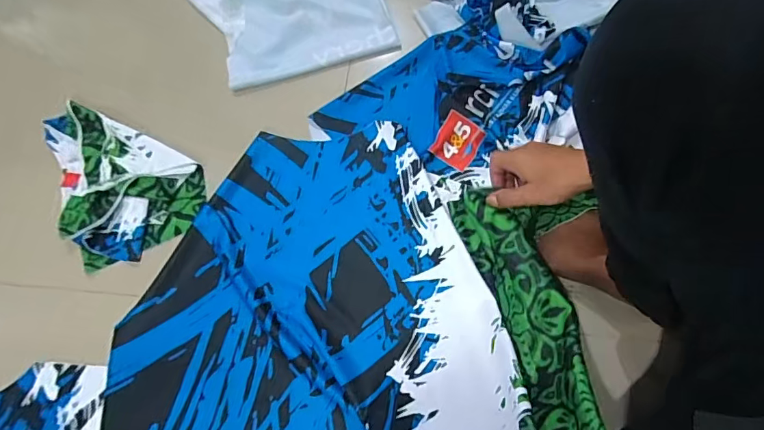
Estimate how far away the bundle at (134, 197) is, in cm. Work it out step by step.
Opposite edges: (88, 108), (88, 273)
Real span ≈ 23.6 cm
Apparent span = 273 − 108 = 165 px
Focal length ≈ 470 px
Distance from the camera = focal length × real span ÷ apparent span = 470 × 23.6 ÷ 165 = 67.2 cm
